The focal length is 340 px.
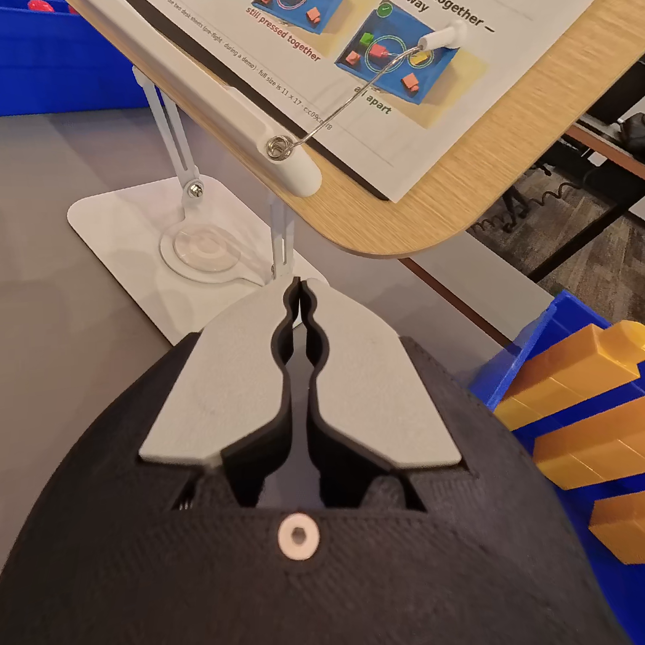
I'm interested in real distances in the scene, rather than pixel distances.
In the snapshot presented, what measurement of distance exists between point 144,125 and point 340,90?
376 millimetres

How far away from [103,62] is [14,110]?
109 mm

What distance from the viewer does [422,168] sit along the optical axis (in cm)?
14.5

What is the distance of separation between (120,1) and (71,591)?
24.9 cm

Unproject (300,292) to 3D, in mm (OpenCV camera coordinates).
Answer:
(-9, -12, 121)

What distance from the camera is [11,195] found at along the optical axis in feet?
0.913

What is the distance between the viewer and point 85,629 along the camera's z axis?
4.2cm

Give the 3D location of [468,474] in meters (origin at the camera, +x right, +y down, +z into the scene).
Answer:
(0.027, 0.027, 0.067)

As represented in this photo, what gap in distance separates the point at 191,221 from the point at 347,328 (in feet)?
0.949

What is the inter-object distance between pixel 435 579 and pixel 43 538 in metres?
0.059

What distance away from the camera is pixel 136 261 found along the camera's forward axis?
0.285m

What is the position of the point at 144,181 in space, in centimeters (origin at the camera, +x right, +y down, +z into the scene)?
(-19.8, -15.8, 34.9)

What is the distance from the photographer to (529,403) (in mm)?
299

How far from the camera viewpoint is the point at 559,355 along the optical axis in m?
0.277

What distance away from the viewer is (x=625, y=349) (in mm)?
241

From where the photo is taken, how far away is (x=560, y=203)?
3.204 metres

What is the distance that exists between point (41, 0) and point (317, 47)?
498mm

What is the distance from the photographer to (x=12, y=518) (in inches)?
6.86
